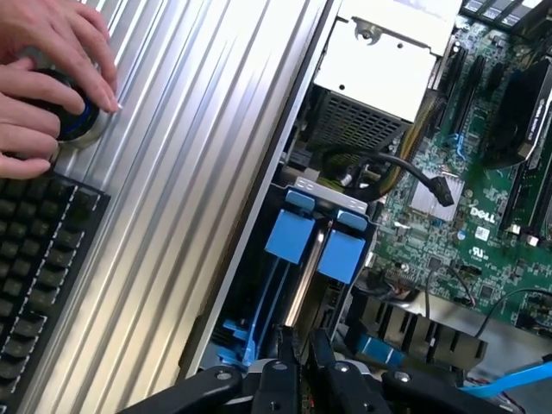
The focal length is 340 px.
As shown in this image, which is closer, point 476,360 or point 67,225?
point 476,360

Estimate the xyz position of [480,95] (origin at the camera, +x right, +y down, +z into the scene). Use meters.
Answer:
(0.215, -0.121, 0.351)

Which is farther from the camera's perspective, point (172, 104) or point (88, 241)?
point (172, 104)

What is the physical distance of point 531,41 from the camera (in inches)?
13.52

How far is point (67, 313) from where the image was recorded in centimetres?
34.0

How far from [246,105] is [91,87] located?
0.149 meters

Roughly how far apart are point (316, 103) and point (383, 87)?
0.042 m

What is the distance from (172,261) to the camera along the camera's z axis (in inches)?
13.77

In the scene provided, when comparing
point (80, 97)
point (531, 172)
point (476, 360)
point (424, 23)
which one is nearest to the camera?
point (424, 23)

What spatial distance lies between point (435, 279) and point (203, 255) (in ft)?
0.772

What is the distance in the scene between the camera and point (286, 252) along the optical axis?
19.5cm

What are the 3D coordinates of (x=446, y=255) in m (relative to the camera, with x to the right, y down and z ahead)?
(0.171, 0.045, 0.338)

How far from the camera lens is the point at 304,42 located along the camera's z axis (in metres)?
0.376

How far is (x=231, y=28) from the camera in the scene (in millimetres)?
373

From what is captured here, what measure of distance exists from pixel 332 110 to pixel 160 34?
25.8 centimetres

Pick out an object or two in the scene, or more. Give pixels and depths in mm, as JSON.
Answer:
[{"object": "black keyboard", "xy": [39, 268], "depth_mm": 315}, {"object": "disk", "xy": [308, 279], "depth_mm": 200}, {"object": "ribbed metal table", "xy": [191, 172], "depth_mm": 358}]

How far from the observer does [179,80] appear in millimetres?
366

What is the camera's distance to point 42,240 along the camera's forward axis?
12.31 inches
